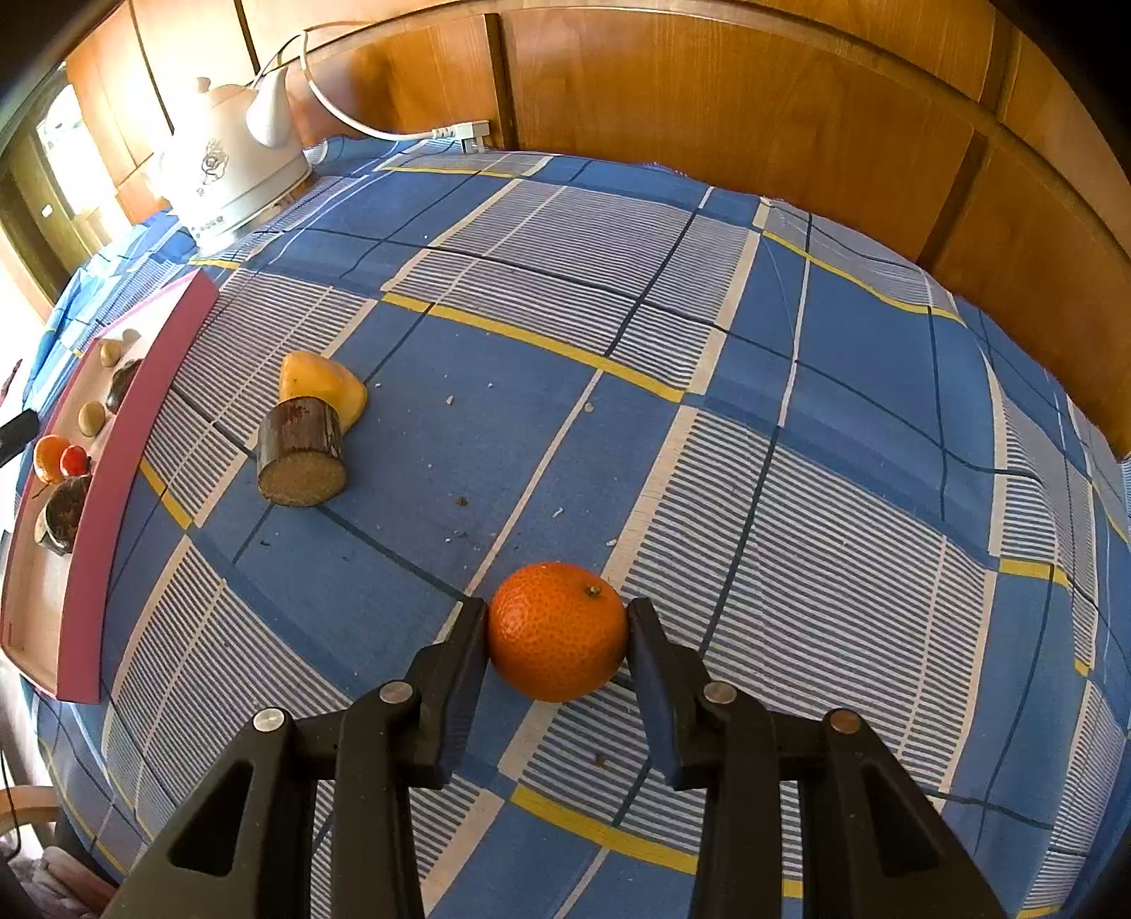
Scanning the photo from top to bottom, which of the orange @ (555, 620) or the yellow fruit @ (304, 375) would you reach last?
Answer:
the orange
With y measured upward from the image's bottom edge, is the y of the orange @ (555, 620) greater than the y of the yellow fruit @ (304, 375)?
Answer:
no
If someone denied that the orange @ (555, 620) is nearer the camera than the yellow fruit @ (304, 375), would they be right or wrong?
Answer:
wrong
